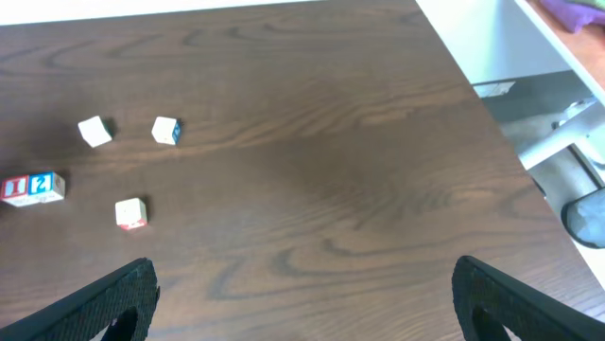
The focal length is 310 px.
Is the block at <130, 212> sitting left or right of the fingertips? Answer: left
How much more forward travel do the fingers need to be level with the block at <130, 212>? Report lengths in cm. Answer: 27.6
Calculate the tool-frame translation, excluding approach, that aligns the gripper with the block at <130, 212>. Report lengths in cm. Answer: left by 23.0, down by 15.3
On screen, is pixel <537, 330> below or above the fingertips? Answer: below
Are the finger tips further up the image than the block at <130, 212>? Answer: no
